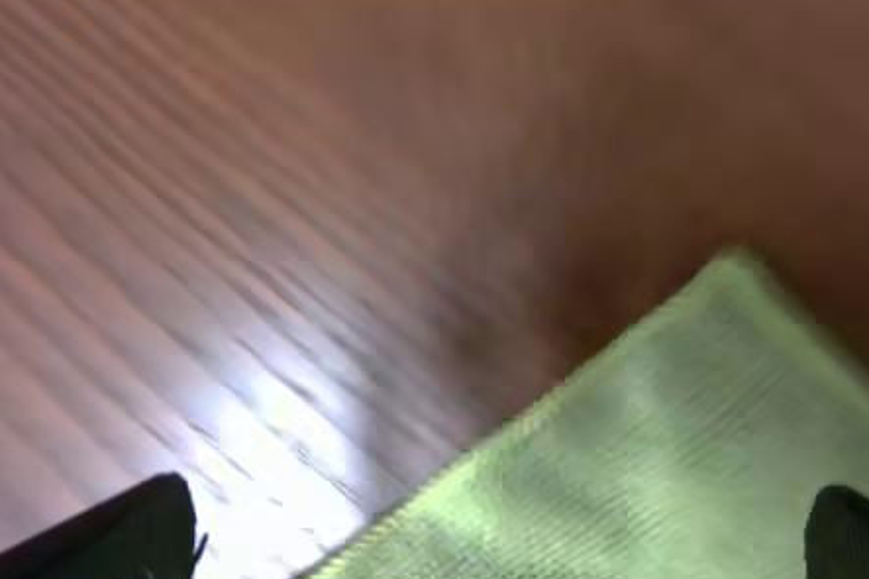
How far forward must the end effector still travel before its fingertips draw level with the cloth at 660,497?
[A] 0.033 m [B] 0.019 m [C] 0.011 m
A
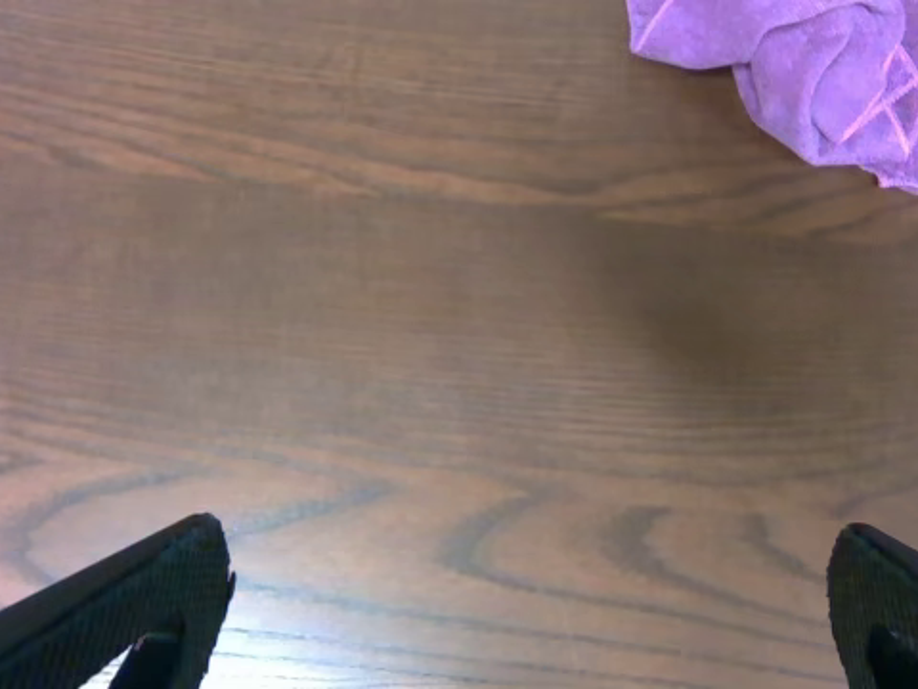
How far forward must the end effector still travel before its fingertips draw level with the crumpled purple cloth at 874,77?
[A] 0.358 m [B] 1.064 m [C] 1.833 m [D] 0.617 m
A
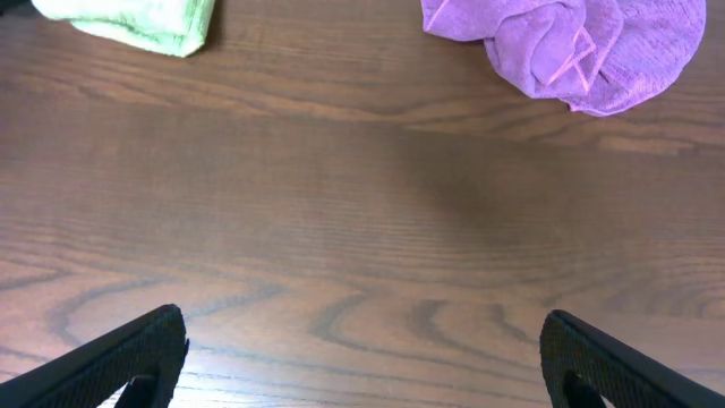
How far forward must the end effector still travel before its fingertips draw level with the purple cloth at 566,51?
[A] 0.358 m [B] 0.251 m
A
